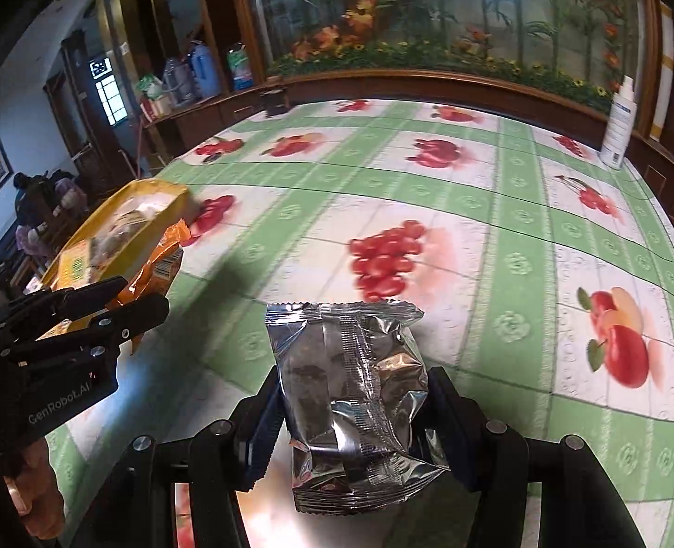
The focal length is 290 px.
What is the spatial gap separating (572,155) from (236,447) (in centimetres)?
51.5

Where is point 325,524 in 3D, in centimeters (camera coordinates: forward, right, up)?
(9.5, -0.8, -11.5)

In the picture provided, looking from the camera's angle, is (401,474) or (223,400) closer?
(401,474)

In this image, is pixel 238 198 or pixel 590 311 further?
pixel 238 198

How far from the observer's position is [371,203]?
0.821 ft

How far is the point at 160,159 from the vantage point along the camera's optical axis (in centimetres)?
180.1

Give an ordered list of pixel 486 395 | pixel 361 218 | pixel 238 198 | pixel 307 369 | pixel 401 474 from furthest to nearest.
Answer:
pixel 238 198 → pixel 361 218 → pixel 486 395 → pixel 307 369 → pixel 401 474

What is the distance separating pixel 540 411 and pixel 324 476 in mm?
119

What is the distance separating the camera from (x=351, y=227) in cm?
23.1

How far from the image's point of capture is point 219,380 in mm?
157

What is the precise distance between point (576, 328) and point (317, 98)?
1.360m

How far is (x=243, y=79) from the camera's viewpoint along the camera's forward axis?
1.202m

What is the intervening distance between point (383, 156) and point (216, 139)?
0.364 meters

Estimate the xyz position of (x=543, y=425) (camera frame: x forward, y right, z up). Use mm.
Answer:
(105, 108, -78)

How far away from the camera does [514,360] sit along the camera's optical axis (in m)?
0.134

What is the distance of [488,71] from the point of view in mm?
795

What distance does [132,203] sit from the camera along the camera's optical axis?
1.146ft
